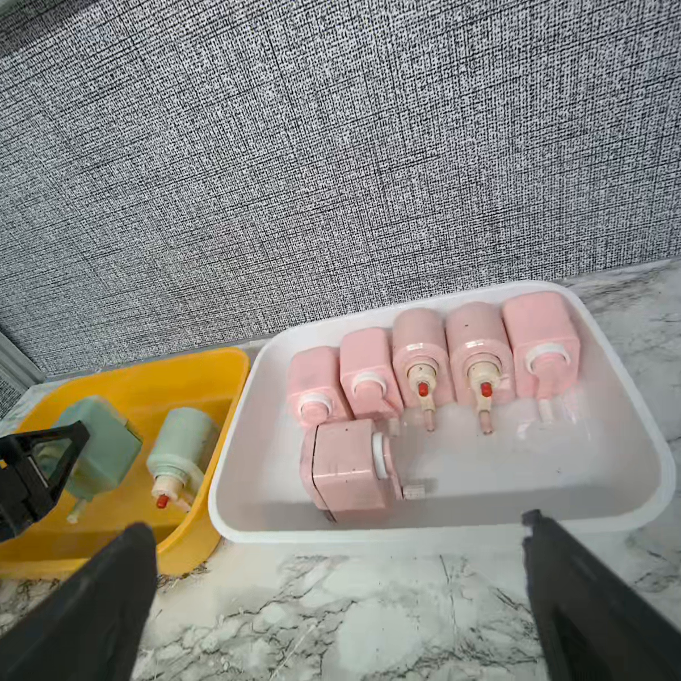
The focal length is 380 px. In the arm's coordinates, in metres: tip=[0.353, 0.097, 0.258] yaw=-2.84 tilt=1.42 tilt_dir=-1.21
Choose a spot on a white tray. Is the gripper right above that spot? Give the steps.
White tray: pixel (633, 413)
Where the gripper would land: below the picture
Gap right in the picture ≈ 0.167 m
Gap up in the picture ≈ 0.147 m
Picture right, in the arm's axes = (cos(yaw), sin(yaw)) = (cos(-2.84), sin(-2.84)) = (-0.955, -0.297)
Picture up, in the arm's axes = (-sin(yaw), cos(yaw)) = (0.297, -0.955)
Move = gap right × picture right + gap up × picture up = 0.167 × (-0.955, -0.297) + 0.147 × (0.297, -0.955) = (-0.116, -0.190) m
Goal = tip + move = (0.353, 0.097) + (-0.116, -0.190) = (0.237, -0.093) m
Distance to move = √((-0.116)² + (-0.190)²) = 0.223 m
Lined up (within 0.02 m)? 0.223 ≥ 0.02, so no
